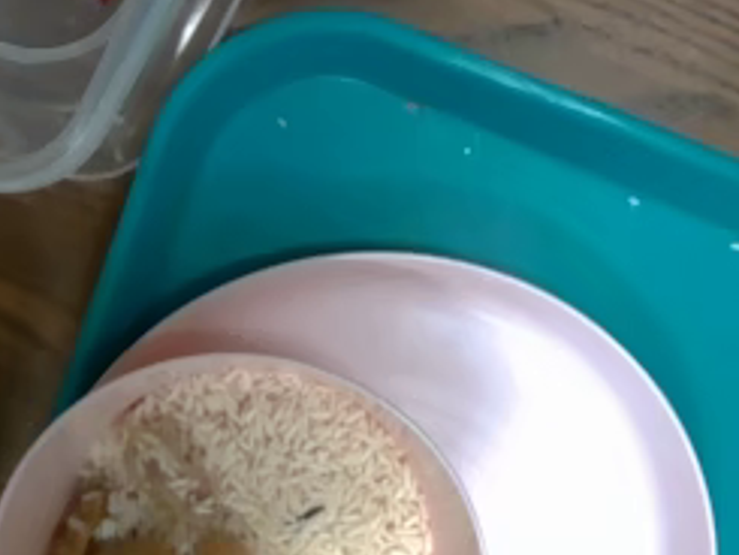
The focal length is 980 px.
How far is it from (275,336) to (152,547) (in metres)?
0.064

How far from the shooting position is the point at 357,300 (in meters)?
0.259

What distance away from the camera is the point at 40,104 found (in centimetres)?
25.5

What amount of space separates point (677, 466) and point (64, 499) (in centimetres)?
16.4

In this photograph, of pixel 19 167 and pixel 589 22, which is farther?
pixel 589 22

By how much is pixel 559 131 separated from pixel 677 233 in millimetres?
46

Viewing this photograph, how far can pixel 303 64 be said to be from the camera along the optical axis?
257 mm

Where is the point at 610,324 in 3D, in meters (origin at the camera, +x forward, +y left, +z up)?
(0.277, -0.067, -0.013)

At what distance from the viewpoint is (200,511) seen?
0.248 metres

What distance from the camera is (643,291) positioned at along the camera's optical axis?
0.908 feet

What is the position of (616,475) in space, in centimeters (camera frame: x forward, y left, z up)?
(27.3, -6.9, -5.5)

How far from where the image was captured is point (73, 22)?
251mm

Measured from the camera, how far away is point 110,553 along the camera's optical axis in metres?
0.250

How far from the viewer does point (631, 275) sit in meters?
0.276

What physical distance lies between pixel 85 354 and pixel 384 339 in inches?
3.13

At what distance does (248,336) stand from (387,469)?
0.167 feet

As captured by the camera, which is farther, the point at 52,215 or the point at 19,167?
the point at 52,215

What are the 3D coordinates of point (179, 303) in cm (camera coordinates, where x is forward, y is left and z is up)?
(26.5, 5.2, -0.7)

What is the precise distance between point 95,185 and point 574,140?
0.128 m

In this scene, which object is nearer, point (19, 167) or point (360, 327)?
point (19, 167)

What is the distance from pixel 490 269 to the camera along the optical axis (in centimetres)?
26.1
